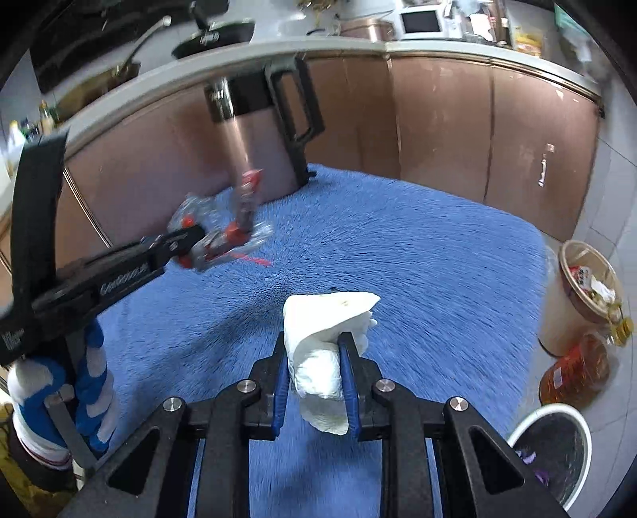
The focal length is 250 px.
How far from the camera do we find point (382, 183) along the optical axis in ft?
1.250

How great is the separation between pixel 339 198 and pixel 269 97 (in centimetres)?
20.4

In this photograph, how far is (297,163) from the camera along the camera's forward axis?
0.398 meters

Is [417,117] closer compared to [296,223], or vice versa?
[296,223]

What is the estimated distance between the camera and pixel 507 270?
203 millimetres

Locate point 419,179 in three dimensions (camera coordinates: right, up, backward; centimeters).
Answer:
(51.0, 47.6, -105.4)

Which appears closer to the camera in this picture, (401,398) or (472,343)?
(401,398)

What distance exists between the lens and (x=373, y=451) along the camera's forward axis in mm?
130

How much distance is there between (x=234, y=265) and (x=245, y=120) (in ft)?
0.764

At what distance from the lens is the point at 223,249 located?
0.174 m

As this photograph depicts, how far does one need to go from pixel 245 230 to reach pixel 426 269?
0.179 m

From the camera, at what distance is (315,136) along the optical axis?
1.157 ft

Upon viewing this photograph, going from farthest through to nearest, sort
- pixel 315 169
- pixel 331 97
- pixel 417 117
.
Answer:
1. pixel 417 117
2. pixel 331 97
3. pixel 315 169

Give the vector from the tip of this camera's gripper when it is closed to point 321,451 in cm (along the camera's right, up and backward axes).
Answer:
(0.3, -8.3, -0.8)

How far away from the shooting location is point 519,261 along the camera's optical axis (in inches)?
8.10

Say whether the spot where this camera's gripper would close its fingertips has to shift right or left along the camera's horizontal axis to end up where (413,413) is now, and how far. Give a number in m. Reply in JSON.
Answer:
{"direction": "right", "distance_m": 0.028}

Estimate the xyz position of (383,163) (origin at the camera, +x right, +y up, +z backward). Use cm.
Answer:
(30.6, 50.5, -98.5)

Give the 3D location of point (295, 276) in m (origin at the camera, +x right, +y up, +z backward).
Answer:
(-0.021, 0.001, -0.266)

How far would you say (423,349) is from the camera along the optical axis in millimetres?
175

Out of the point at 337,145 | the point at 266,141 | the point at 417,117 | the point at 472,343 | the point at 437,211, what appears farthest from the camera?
the point at 417,117

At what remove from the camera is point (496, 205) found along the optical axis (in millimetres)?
817

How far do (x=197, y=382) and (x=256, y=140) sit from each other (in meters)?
0.353

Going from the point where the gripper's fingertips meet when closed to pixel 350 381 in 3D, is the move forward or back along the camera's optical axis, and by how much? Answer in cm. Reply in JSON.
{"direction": "back", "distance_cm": 4.9}

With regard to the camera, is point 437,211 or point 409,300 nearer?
point 409,300

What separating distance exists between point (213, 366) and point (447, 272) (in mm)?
246

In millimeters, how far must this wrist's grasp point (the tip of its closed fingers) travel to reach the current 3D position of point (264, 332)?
105

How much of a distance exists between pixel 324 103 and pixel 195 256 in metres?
0.727
